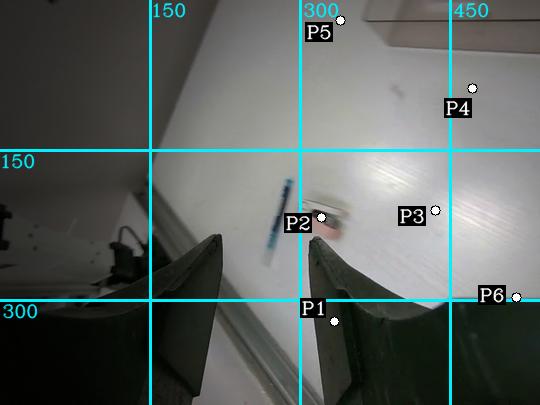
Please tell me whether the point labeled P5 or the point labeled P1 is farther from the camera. point labeled P5
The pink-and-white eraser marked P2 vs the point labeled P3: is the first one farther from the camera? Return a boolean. true
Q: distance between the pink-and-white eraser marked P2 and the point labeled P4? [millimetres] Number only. 229
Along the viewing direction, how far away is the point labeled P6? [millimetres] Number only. 304
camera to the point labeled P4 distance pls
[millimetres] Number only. 357
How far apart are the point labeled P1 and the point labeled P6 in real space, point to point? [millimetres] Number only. 311
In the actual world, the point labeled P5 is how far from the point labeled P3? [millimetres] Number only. 327
